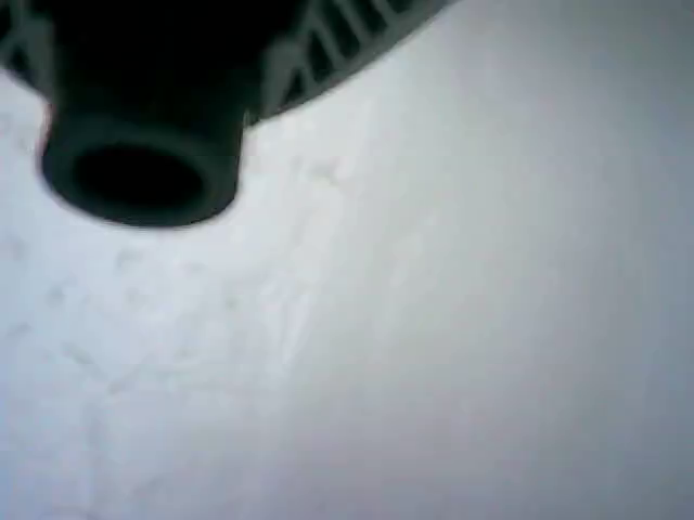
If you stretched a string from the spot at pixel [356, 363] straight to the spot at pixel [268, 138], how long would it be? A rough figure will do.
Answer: Roughly 111 millimetres.
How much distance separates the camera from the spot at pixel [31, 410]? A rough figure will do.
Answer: It's about 231 millimetres away.
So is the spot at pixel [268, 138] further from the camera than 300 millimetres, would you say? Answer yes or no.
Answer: No
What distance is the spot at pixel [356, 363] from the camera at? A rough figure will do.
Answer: Close to 231 millimetres.
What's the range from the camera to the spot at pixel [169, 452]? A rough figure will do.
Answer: Its depth is about 236 millimetres.
